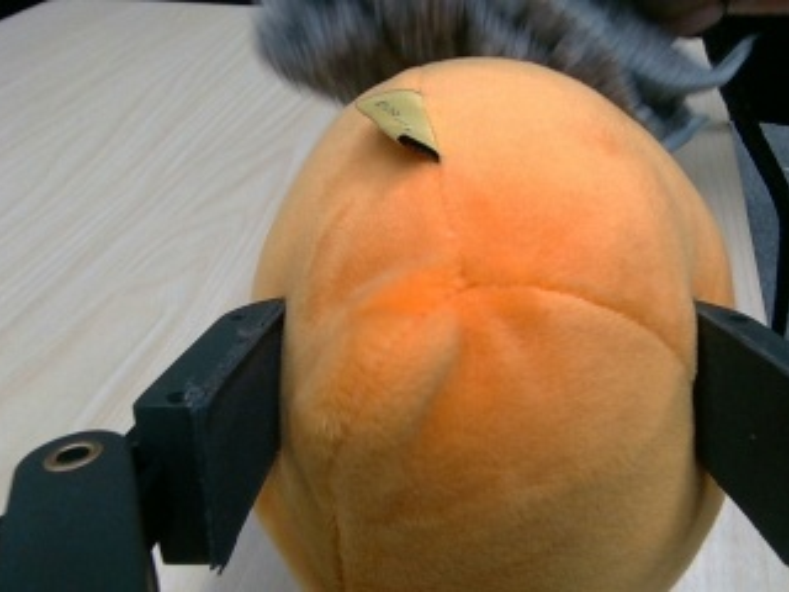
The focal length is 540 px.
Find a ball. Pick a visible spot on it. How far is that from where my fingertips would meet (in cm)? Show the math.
Where the fingertips would meet: pixel (477, 331), depth ≈ 11.4 cm
Ball: pixel (489, 307), depth ≈ 6.8 cm
Ahead = object depth − fingertip depth = 6.8 − 11.4 = -4.6 cm
Right of the fingertips ≈ -0.2 cm
Down from the fingertips ≈ -0.6 cm
Straight-line distance = √(ahead² + right² + down²) = √((-4.6)² + (-0.2)² + (-0.6)²) = 4.6 cm
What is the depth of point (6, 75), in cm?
38.7
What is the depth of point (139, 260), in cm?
23.8
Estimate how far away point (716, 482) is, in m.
0.079
